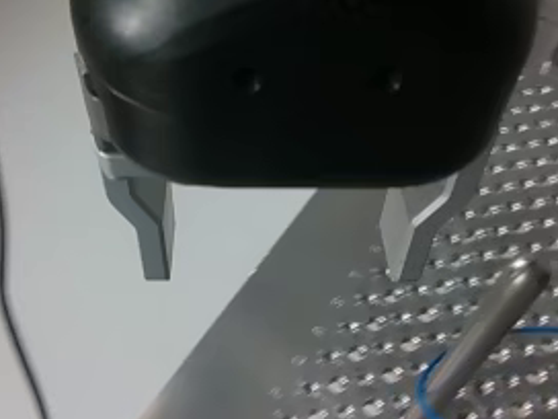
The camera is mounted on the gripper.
The 3D distance between the metal post at pixel <476, 339> and the spot at pixel <409, 313> comes to 5.2 inches.
In camera coordinates, the metal post at pixel <476, 339> has a depth of 8.1 inches.
The camera depth at the spot at pixel <355, 249> is 14.2 inches.
The spot at pixel <355, 249> and the spot at pixel <419, 364> are 2.9 inches apart.
The depth of the spot at pixel <46, 23> exceeds that of the spot at pixel <419, 364> by 5.7 inches.
Relative to the camera, the spot at pixel <66, 294> sits at a depth of 13.4 inches.
The spot at pixel <396, 360> sits 12.7 inches from the camera.
